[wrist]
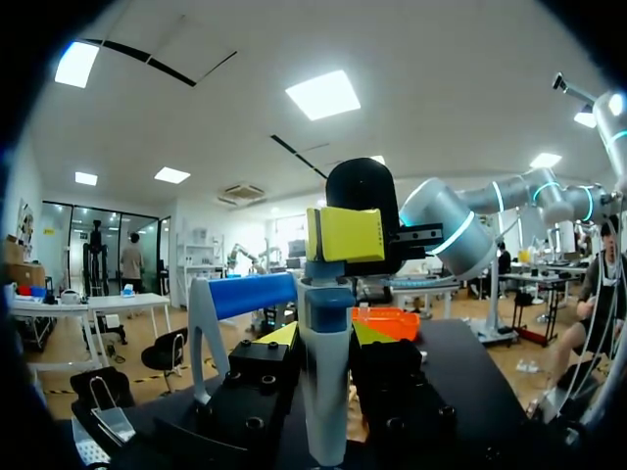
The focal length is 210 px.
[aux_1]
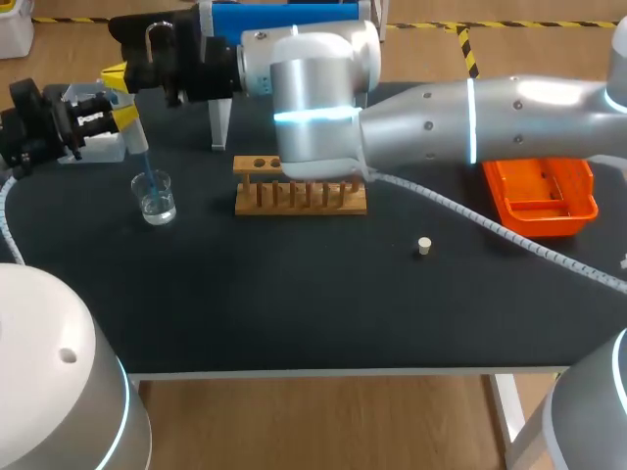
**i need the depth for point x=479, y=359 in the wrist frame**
Approximately 0.4 m.

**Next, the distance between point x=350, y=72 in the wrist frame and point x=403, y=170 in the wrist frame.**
Approximately 2.5 m.

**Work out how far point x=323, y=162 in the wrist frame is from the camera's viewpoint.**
Approximately 3.3 m.

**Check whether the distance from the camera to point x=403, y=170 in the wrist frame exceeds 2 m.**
Yes.

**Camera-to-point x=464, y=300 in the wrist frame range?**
Approximately 3.8 m.

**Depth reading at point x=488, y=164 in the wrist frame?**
Approximately 2.8 m.

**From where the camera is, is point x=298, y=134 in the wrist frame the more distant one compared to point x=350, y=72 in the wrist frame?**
Yes.

